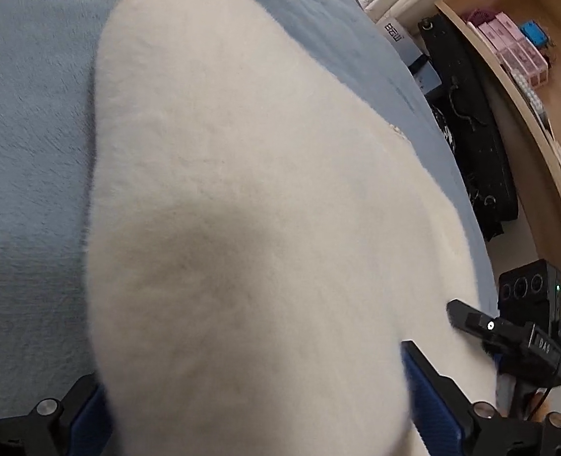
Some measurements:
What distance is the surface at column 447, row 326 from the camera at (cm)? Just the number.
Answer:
17.8
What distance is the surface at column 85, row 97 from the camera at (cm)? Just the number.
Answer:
12.2
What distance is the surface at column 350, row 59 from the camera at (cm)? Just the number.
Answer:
38.8
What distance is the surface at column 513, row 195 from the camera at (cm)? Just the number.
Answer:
75.7
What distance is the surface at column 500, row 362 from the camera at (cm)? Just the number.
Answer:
22.1
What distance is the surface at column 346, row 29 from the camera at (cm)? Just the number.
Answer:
45.0
